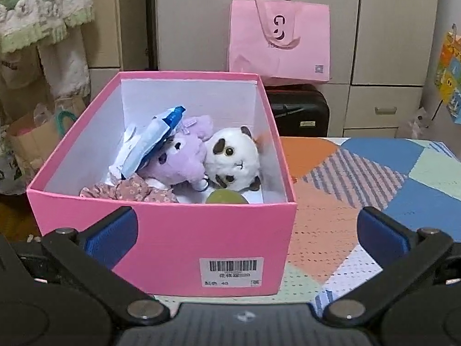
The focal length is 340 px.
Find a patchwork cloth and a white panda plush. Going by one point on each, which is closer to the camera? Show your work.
Patchwork cloth: at (414, 180), depth ~ 45.2 cm
White panda plush: at (233, 158), depth ~ 38.2 cm
Compare the depths: 38.2 < 45.2
Answer: white panda plush
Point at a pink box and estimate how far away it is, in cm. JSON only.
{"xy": [179, 236], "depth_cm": 23.8}
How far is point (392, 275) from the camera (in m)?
0.069
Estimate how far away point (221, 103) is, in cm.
49.9
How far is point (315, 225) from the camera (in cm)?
37.2
